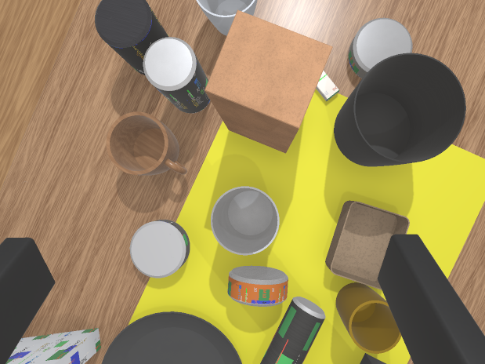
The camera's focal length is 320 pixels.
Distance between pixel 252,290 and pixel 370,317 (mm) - 204 mm
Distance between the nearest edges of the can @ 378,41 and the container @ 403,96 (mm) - 14 mm
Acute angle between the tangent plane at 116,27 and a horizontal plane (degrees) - 0°
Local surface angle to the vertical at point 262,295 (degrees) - 81°
